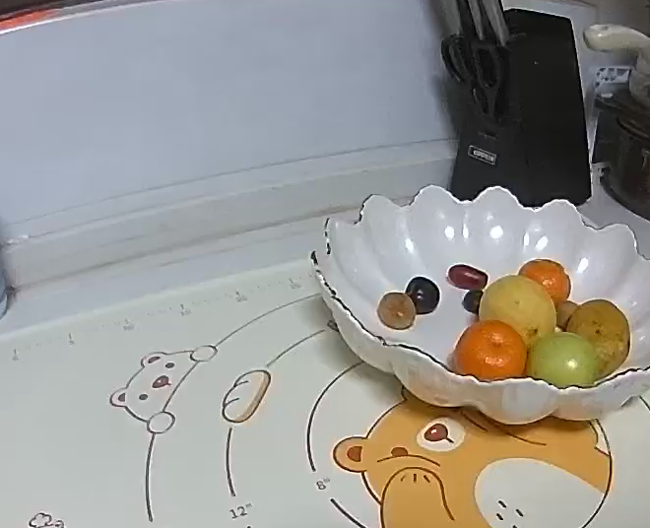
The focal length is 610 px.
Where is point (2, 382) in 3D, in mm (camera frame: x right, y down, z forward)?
(-248, 84, 412)

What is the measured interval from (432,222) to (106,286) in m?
0.303

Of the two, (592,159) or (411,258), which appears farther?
(592,159)

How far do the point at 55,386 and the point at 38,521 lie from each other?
0.423 feet

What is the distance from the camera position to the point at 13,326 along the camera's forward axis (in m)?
0.480

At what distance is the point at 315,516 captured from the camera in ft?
1.006

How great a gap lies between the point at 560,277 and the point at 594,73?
39.0 centimetres

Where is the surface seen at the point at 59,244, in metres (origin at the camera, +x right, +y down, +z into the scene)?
(-0.254, -0.025, 0.546)

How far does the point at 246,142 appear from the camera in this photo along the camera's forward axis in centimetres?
61.1

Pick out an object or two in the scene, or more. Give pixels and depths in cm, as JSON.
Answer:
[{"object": "cartoon bear mat", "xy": [201, 491], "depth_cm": 32.2}, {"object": "white scalloped bowl", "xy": [496, 239], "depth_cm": 53.0}, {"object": "green fruit", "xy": [567, 360], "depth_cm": 35.0}]

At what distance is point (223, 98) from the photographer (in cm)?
58.0

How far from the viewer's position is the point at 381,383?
1.346 feet

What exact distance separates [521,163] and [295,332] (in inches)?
12.98

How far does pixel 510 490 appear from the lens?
0.320m

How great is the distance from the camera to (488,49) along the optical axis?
22.08 inches

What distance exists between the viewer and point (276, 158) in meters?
0.635

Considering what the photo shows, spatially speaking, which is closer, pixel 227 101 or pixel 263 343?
pixel 263 343

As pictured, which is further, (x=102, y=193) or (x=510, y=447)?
(x=102, y=193)
